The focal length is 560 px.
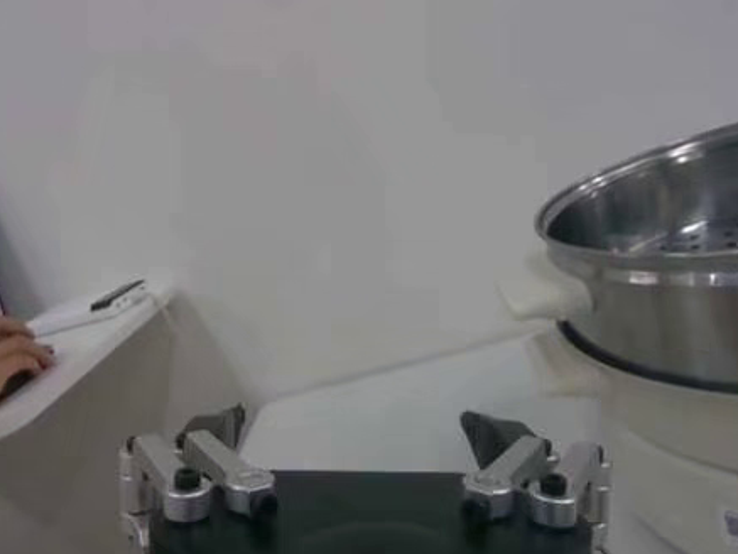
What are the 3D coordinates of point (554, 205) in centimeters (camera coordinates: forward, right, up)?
(44.6, 14.5, 5.6)

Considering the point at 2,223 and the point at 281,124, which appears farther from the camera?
the point at 2,223

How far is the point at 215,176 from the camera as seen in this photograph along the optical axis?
70.6 centimetres

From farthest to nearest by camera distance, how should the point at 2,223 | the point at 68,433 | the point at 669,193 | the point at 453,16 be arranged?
the point at 68,433
the point at 2,223
the point at 453,16
the point at 669,193

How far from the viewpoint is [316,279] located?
74.0cm

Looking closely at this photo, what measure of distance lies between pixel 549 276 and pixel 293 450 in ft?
1.34

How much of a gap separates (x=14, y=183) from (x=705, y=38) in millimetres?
859

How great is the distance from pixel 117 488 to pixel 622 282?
0.86 meters

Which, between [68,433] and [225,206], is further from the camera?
[68,433]

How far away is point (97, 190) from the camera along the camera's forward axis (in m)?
0.72

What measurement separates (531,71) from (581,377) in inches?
15.99

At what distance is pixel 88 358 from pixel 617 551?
1.656ft

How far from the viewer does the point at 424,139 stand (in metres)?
0.67

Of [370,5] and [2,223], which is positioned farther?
[2,223]

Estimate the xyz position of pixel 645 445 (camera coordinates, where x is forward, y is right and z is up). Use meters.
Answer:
(0.364, 0.176, -0.107)

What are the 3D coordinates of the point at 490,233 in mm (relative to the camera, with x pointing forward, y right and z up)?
(704, 150, 53)

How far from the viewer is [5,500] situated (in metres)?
0.91

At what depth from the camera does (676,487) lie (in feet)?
1.15

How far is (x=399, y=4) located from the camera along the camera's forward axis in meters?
0.63

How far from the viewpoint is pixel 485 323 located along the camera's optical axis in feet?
2.43

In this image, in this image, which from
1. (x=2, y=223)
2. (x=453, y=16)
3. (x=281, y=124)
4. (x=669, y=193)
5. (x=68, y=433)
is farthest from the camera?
(x=68, y=433)

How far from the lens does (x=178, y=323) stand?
0.78 metres

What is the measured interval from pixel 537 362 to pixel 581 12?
0.42 m
